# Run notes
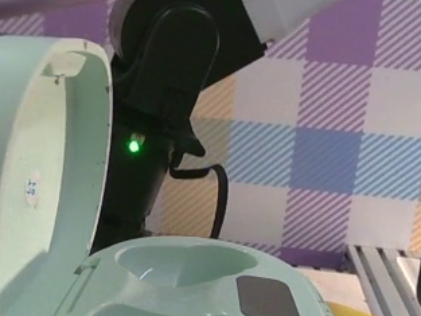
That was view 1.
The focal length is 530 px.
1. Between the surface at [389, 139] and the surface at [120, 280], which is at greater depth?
I think the surface at [389, 139].
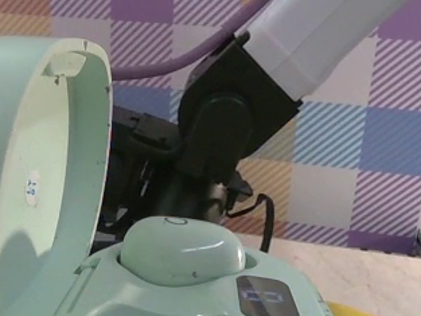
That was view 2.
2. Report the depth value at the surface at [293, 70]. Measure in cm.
30.9 cm from the camera.
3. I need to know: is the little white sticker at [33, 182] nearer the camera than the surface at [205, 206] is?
yes
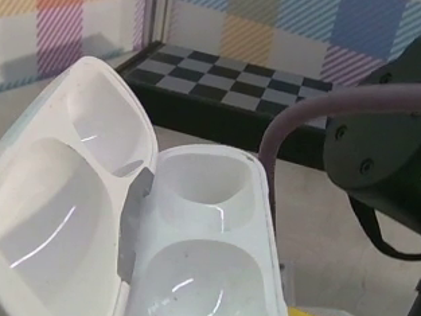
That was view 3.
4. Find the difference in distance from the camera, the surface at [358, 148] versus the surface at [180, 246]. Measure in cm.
Approximately 13.0 cm.
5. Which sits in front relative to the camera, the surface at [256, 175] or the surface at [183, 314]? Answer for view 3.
The surface at [183, 314], by the look of it.
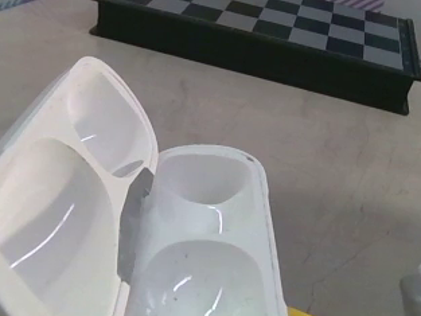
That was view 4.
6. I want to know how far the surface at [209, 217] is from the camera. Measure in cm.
Close to 8.4 cm.
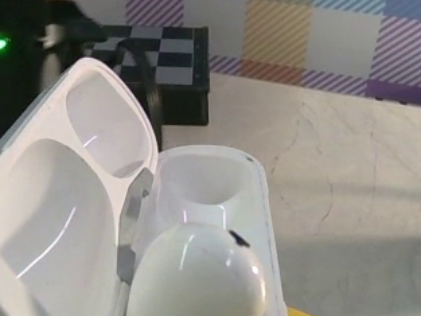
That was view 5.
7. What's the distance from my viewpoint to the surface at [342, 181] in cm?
It's about 50.6 cm away.
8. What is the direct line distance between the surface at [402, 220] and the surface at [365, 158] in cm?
It's about 9.2 cm.
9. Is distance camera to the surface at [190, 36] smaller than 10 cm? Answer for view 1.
no
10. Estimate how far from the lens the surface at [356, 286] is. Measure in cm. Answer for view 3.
The camera is 42.4 cm from the surface at [356, 286].
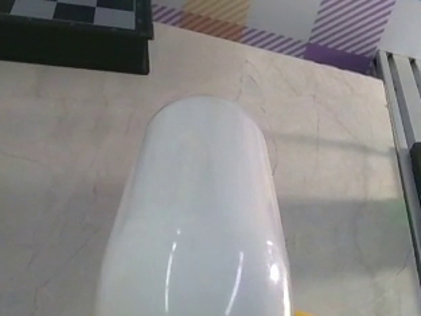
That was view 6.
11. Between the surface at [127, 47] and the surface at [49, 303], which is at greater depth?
The surface at [127, 47] is the farther one.
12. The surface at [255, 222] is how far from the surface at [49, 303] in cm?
Close to 28.1 cm.
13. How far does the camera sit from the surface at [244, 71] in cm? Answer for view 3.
Estimated at 70.2 cm.
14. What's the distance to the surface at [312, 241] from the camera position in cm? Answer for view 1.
I'd say 75.7 cm.
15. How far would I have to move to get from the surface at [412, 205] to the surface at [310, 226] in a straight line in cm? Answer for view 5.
Close to 10.2 cm.
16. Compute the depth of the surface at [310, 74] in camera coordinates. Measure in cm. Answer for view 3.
About 80.6 cm from the camera.
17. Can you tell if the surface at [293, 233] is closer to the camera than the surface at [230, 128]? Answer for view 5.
yes
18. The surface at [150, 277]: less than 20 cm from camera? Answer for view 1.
yes
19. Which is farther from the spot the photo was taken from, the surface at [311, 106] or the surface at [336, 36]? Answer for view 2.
Probably the surface at [311, 106].
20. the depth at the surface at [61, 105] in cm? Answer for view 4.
Approximately 7.4 cm.
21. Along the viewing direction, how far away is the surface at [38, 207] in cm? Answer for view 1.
Roughly 8.7 cm.
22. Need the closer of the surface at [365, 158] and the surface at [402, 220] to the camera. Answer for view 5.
The surface at [402, 220].
